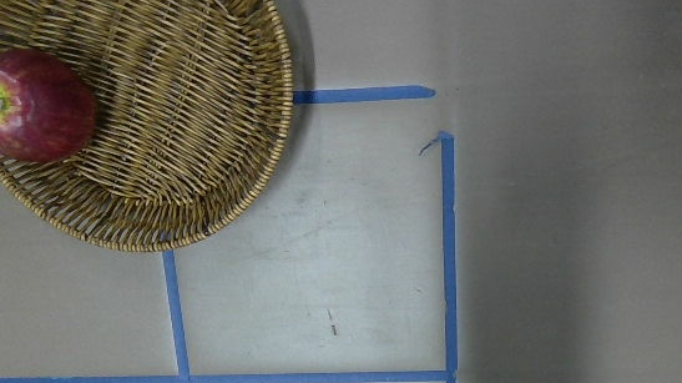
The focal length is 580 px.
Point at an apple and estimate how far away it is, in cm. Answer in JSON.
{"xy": [48, 106], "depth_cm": 37.1}
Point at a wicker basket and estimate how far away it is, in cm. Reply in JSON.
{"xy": [183, 59], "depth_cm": 41.4}
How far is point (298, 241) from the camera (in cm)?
45.4
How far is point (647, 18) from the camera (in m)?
0.41
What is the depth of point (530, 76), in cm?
41.9
